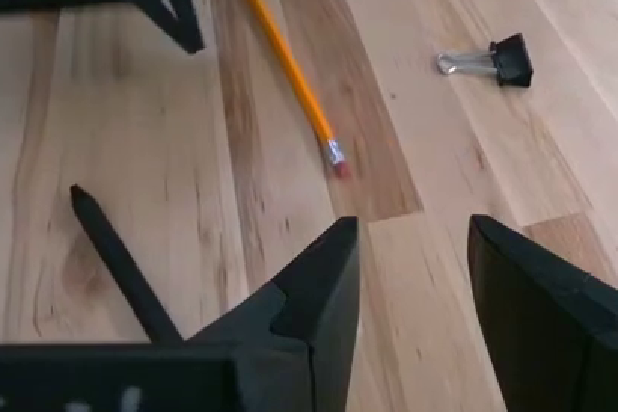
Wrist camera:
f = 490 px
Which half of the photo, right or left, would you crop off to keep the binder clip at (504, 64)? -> left
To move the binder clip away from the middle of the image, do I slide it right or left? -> right
